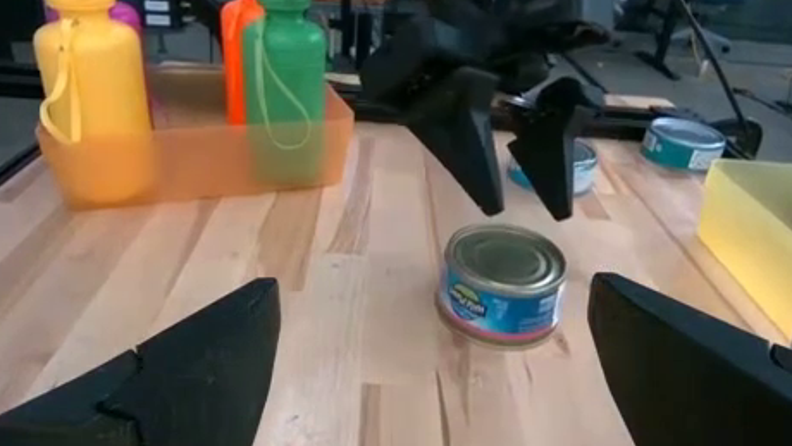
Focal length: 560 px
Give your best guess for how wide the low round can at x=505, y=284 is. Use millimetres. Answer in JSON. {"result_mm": 76}
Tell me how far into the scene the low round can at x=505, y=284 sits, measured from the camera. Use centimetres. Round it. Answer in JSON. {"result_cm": 35}
